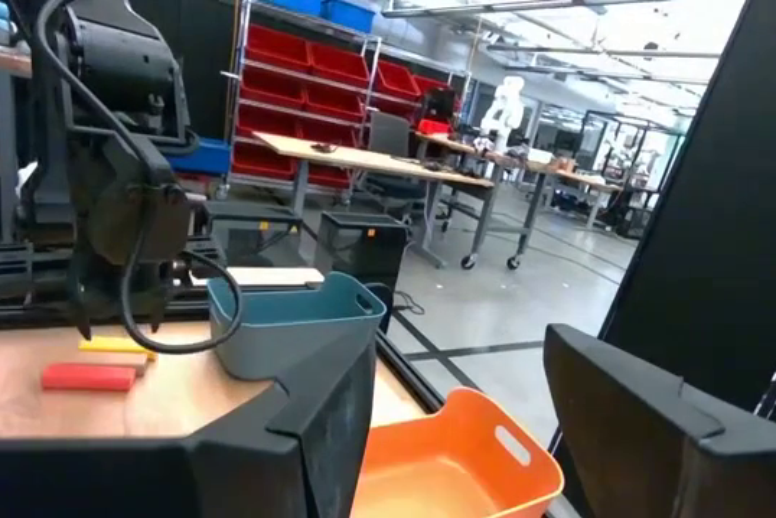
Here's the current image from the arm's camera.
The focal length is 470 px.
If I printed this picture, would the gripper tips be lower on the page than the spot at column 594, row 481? no
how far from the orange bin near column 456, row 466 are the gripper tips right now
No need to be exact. 40 cm
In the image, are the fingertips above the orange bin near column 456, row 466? yes
